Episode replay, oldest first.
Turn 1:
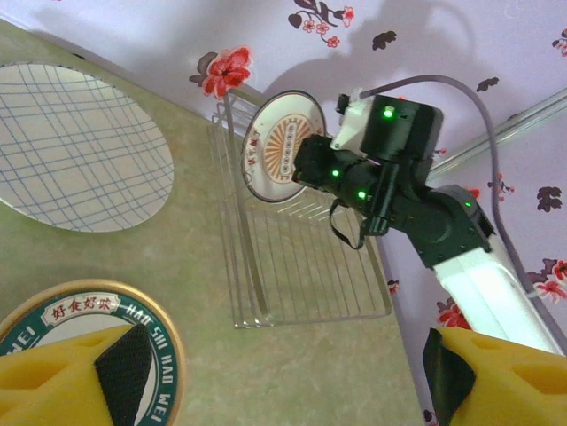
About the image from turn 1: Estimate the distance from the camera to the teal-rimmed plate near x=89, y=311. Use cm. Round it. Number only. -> 37
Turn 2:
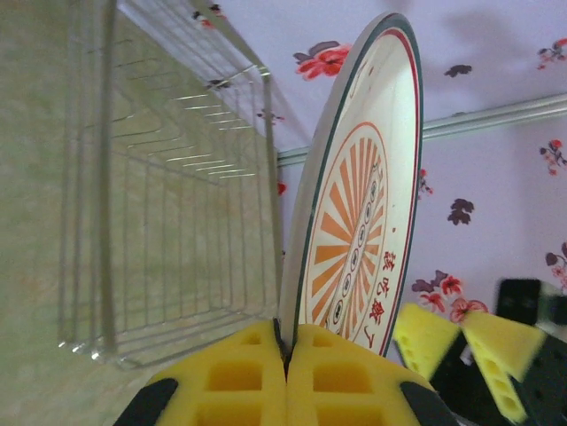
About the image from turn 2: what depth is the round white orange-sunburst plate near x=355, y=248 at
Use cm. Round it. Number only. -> 16
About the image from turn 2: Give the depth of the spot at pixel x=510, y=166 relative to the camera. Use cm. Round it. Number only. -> 69
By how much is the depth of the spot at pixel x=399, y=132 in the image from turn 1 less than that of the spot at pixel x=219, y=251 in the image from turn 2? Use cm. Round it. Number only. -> 25
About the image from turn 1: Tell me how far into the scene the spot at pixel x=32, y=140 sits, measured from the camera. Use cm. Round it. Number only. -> 42
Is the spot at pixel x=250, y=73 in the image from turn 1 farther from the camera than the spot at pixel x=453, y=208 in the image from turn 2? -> no
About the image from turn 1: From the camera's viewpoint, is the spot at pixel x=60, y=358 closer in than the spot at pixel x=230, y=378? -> yes
